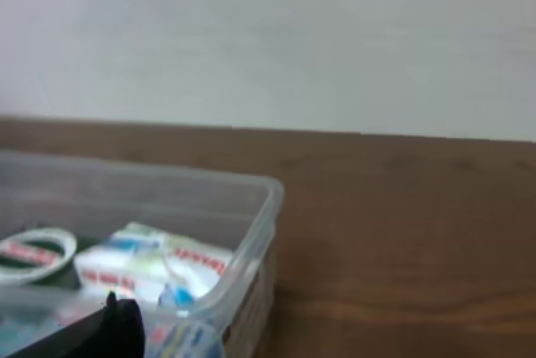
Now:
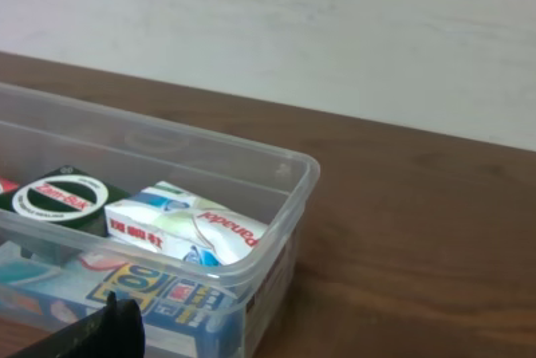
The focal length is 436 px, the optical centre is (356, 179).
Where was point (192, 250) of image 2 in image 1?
[165, 288]
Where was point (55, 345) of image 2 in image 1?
on the gripper
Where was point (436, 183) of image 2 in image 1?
[410, 185]
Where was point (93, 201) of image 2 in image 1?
[61, 253]
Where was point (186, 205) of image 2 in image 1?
[156, 244]
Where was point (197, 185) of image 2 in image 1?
[167, 222]
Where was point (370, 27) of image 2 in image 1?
[327, 41]
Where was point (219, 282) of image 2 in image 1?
[193, 317]
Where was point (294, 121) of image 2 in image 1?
[264, 143]
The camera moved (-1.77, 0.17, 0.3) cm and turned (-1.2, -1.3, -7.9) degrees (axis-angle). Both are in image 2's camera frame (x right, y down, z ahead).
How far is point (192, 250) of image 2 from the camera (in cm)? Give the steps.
Match in image 1: (165, 288)
Lens distortion: small
Without the rotation = (165, 288) rotated by (1.2, 1.3, 7.9) degrees = (165, 251)
Parallax in x = 165 − 192 = -27 px
Pixels from centre = 165 − 356 = -191 px
Depth = (focal length × move right − pixels from centre × move ahead) ÷ parallax = (436 × (-1.77) − (-191) × 0.3) ÷ (-27) = (-771.72 − (-57.3)) ÷ (-27) = -714.42 ÷ (-27) = 26.5 cm
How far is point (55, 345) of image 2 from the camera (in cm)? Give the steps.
Match in image 1: it moves with the camera, so can't triangulate
Estimated depth ≈ 7.1 cm
